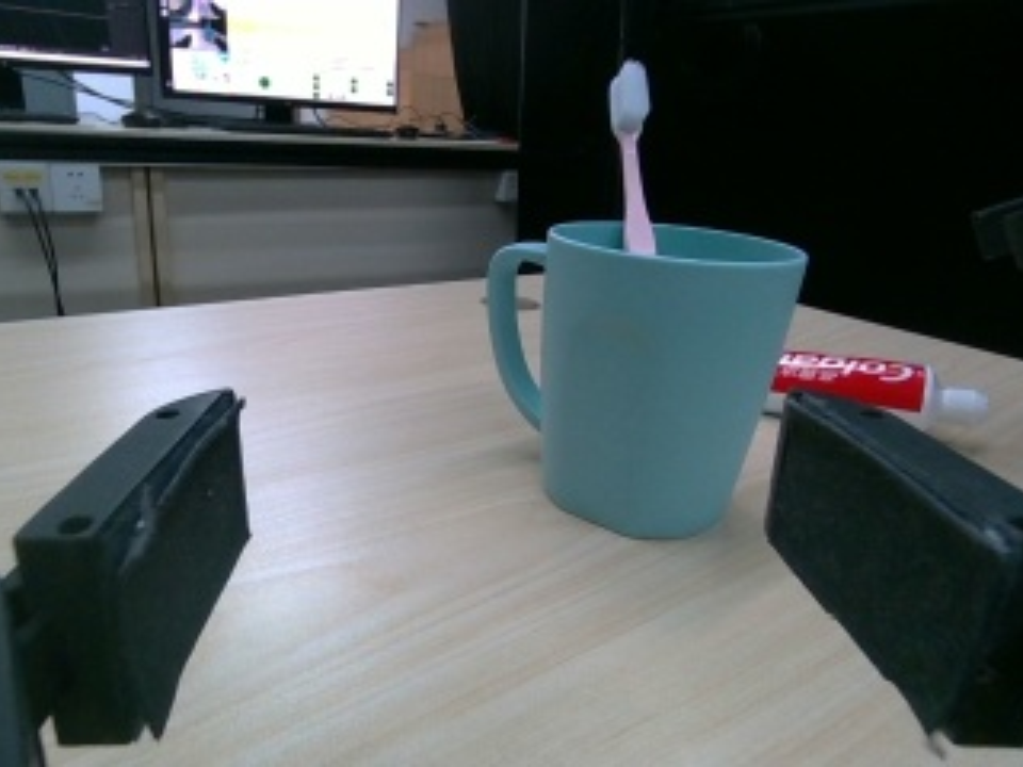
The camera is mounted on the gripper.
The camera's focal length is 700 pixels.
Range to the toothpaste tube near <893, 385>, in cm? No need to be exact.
around 33 cm
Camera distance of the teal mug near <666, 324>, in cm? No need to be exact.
around 21 cm
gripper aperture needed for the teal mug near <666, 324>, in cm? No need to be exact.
around 11 cm
